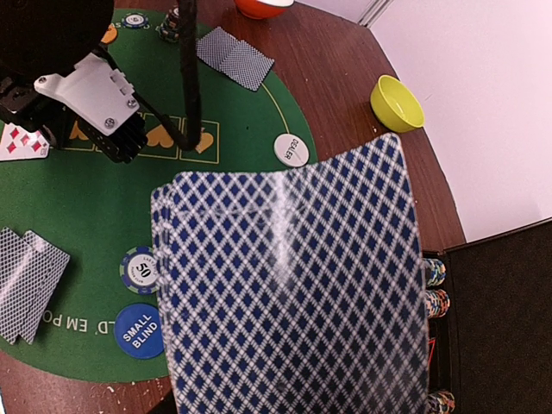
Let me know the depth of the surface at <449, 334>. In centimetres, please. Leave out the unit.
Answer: 33.0
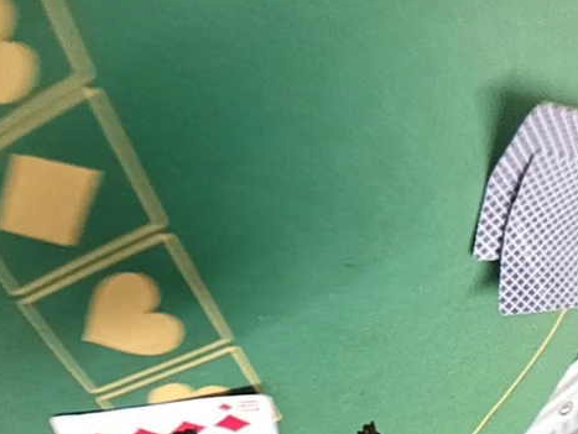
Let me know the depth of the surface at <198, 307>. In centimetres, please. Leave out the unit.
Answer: 12.4
